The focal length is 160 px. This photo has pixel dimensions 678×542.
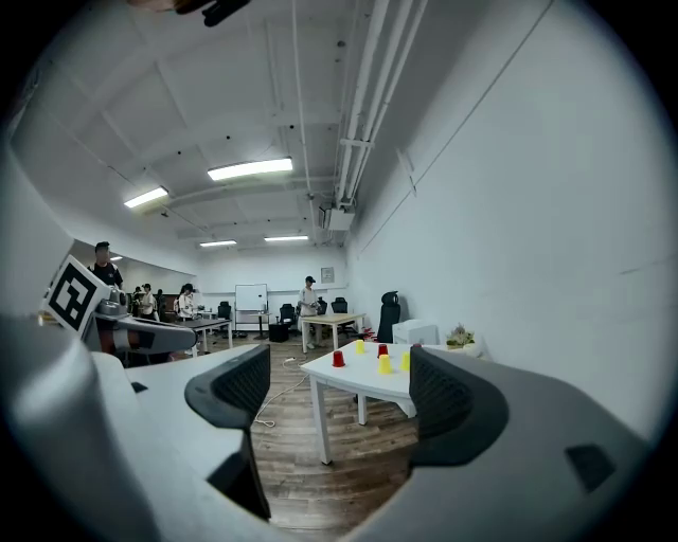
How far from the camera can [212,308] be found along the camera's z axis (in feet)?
16.486

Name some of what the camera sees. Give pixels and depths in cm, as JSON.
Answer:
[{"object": "red cup", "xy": [338, 359], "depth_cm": 80.5}, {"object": "person", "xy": [307, 299], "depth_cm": 358.2}, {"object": "yellow cup", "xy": [384, 362], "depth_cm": 68.1}, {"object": "table", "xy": [355, 378], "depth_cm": 65.2}]

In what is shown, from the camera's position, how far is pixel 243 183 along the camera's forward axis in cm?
278.3

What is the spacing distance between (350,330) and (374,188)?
157.99 inches

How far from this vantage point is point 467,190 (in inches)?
32.27

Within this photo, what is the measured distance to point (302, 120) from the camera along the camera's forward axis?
54.37 inches

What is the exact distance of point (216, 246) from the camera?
515.4cm

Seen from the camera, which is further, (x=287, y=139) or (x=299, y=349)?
(x=299, y=349)

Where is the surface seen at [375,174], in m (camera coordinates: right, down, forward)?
(0.640, -1.573, 2.426)

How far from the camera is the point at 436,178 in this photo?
1.095 m

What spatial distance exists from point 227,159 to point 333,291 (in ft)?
15.709

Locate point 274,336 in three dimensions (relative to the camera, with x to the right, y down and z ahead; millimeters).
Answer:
(-1715, 1879, 4058)

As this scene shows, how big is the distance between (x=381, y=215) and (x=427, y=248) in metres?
1.198

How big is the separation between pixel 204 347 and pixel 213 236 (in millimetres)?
3573

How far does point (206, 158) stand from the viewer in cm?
210.8

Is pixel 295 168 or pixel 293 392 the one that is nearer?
pixel 293 392

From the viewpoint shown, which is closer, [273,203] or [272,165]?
[272,165]

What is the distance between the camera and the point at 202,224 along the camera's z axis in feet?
13.447
